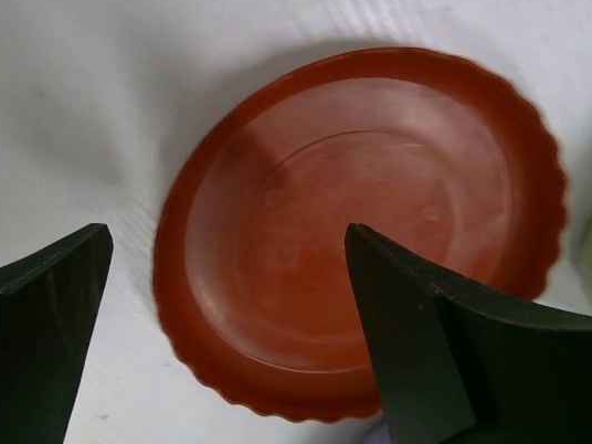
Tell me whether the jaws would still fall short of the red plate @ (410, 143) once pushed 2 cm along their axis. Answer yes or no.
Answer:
Yes
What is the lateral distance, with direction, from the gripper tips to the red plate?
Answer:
7.3 cm right
